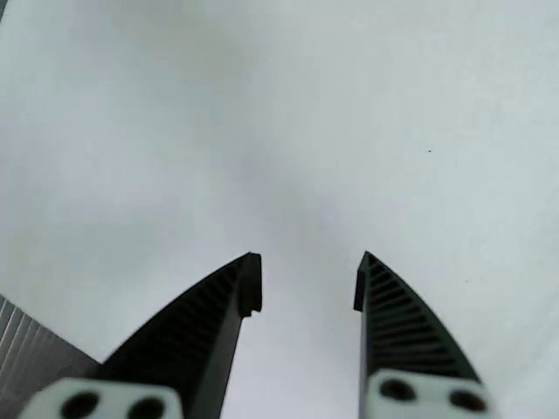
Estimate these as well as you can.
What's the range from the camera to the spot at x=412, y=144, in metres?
0.225 m, roughly.
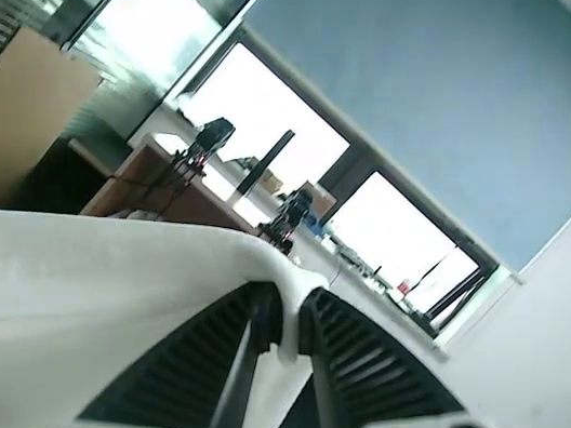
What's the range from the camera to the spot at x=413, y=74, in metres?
2.357 m, roughly.
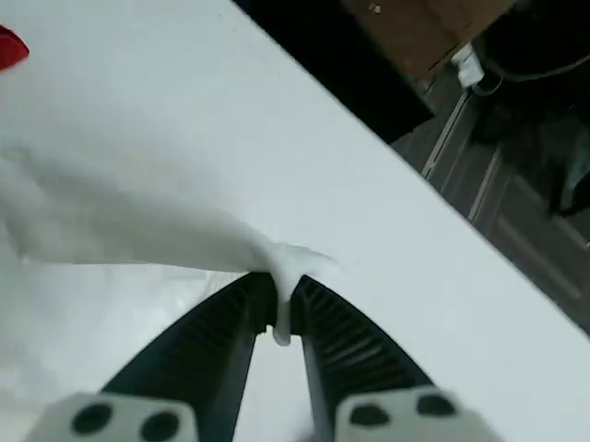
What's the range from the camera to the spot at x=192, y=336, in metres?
0.100 m, roughly.
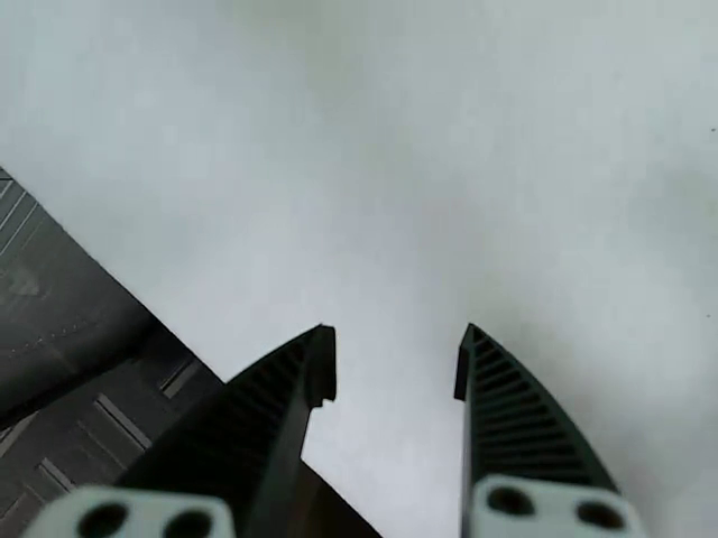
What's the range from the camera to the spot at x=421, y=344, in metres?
0.243 m, roughly.
